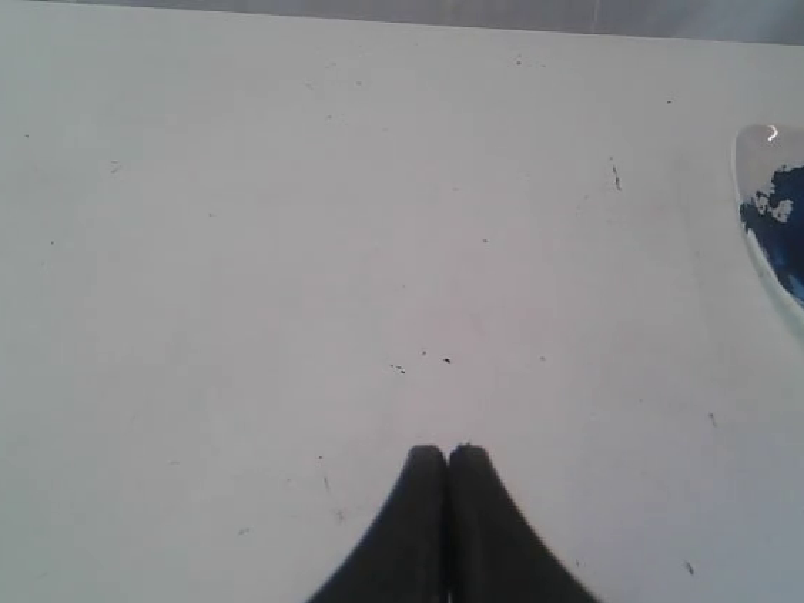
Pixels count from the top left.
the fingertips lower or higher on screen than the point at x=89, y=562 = higher
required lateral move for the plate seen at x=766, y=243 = right
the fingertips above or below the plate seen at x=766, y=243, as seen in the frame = below
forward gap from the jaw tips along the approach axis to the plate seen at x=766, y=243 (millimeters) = 268
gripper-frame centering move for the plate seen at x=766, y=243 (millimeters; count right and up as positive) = (176, -28)
